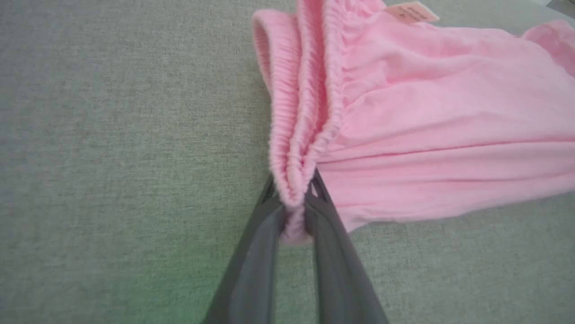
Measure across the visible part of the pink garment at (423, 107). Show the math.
Actual size ~ 13.2 cm
Endpoints: (412, 24), (438, 218)
Apparent size = sqrt((438 - 412)**2 + (218 - 24)**2) = 196 px
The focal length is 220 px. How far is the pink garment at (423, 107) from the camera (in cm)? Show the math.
Depth = focal length * actual size / apparent size = 220 * 13.2 / 196 = 14.8 cm
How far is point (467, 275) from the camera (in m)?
0.123
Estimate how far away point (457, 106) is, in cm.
14.3
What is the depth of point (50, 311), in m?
0.085
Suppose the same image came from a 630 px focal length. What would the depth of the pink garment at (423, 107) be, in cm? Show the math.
Depth = focal length * actual size / apparent size = 630 * 13.2 / 196 = 42.4 cm
